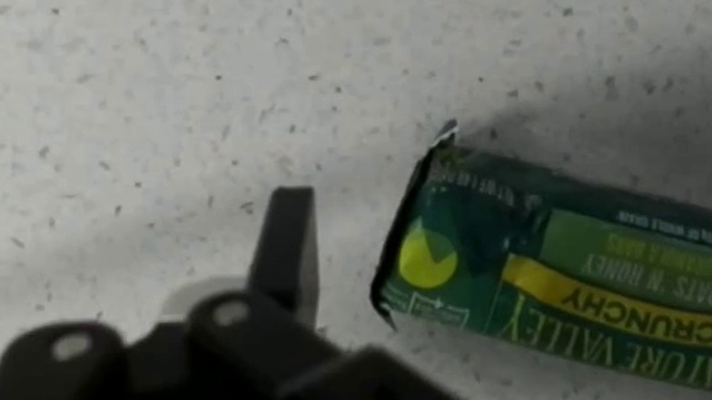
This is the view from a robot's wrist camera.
<question>I need to know if the surface at [595, 8] is closer than 50 centimetres to the camera. Reply YES or NO.</question>
<answer>YES.</answer>
<question>How far is it from the surface at [692, 5] over to the green packet at [616, 285], in cm?</question>
<answer>Roughly 6.8 centimetres.</answer>
<question>From where this photo was taken, how far away is the green packet at [616, 285], in cm?</question>
<answer>I'd estimate 20.3 centimetres.</answer>
<question>Is it the case that the surface at [641, 362] is closer to the camera than the surface at [79, 385]? Reply YES or NO.</question>
<answer>NO.</answer>
<question>Based on this photo, what's the distance between the surface at [488, 80] and the surface at [604, 304], in cm?</question>
<answer>5.9 centimetres or so.</answer>
<question>I need the actual distance from the surface at [641, 362] to the surface at [373, 170], not the on-screen one. (in cm)</question>
<answer>Approximately 7.7 centimetres.</answer>
<question>Estimate the real-world distance between the surface at [79, 385] and the surface at [595, 8]. (in cm)</question>
<answer>Best guess: 15.2 centimetres.</answer>
<question>is the surface at [373, 170] closer than 9.4 centimetres to the camera
Reply YES or NO.</question>
<answer>NO.</answer>
